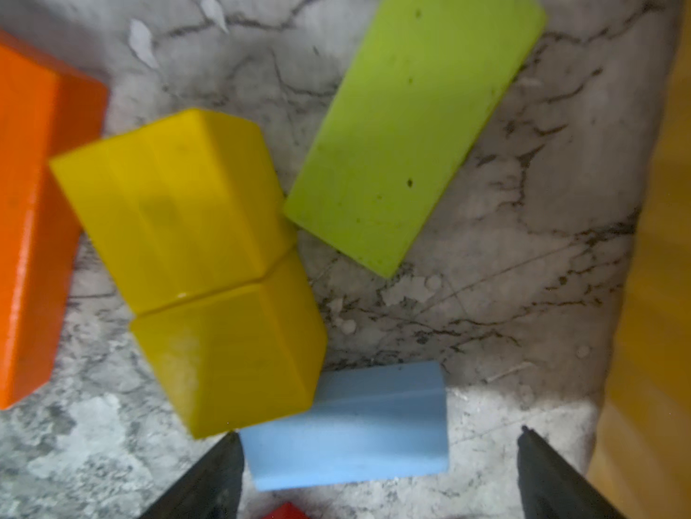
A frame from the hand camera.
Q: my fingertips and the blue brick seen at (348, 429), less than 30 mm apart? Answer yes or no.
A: Yes.
